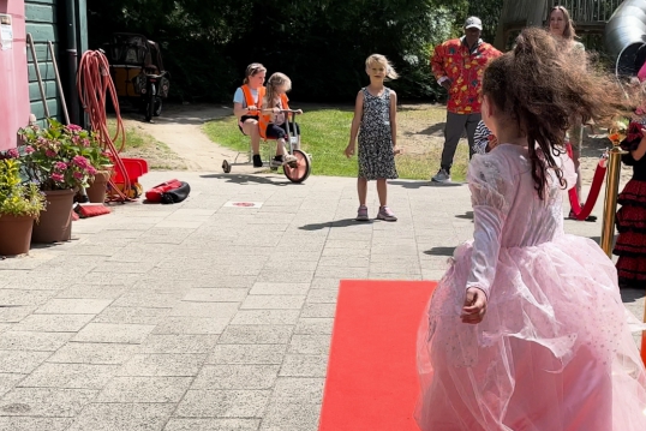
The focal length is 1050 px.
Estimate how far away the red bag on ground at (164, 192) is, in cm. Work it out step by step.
Edges: (146, 192), (188, 192)
Actual size: about 44.2 cm
Apparent size = 188 - 146 = 42 px
Distance = focal length * actual size / apparent size = 1050 * 44.2 / 42 = 1105.0 cm
